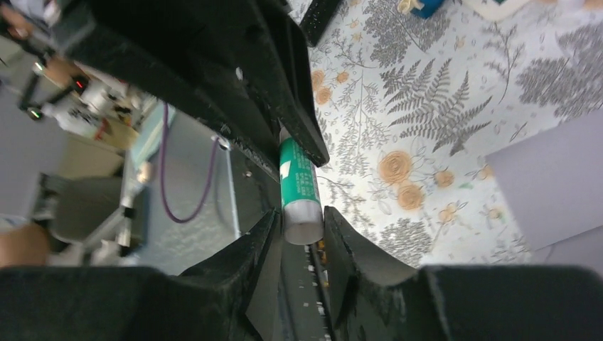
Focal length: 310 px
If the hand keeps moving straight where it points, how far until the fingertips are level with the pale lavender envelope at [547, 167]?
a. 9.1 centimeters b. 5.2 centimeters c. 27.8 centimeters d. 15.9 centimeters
a
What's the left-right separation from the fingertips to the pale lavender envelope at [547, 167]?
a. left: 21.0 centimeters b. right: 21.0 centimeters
b
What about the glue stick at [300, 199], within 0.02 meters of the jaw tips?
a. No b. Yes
b
